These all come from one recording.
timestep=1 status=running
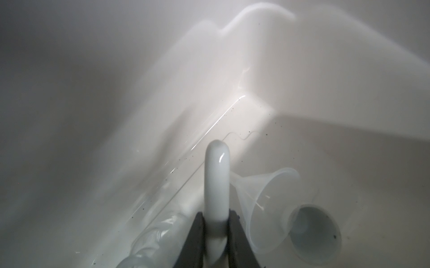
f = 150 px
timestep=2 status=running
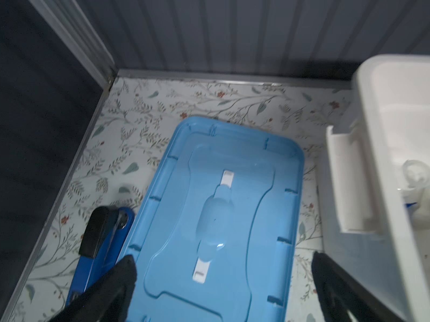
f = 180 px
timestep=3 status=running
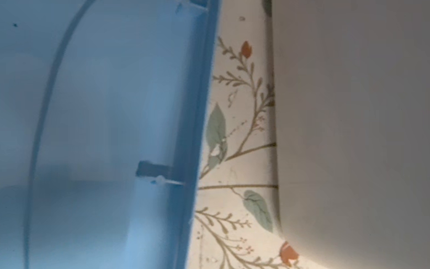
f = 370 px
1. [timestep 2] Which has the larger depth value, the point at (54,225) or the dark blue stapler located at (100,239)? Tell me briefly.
Looks like the point at (54,225).
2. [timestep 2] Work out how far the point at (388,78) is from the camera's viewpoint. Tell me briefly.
17.4 cm.
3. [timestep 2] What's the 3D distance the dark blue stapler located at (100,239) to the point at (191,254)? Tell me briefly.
Just about 12.8 cm.
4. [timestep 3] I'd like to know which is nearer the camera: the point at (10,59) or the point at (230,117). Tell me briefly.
The point at (10,59) sits closer.
